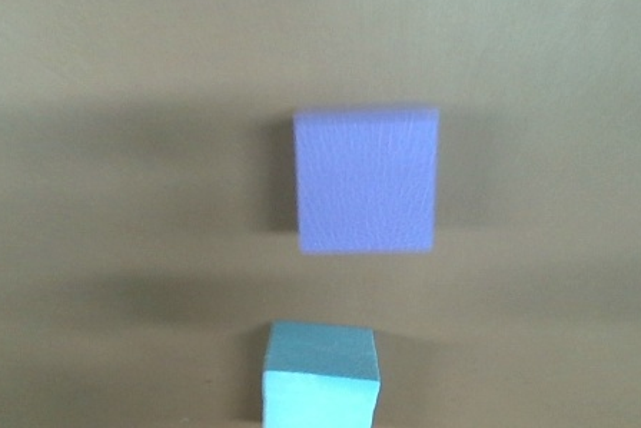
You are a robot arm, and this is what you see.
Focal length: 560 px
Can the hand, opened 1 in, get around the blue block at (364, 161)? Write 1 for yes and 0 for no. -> 0
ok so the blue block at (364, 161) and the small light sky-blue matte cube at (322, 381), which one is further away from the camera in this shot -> The small light sky-blue matte cube is further away.
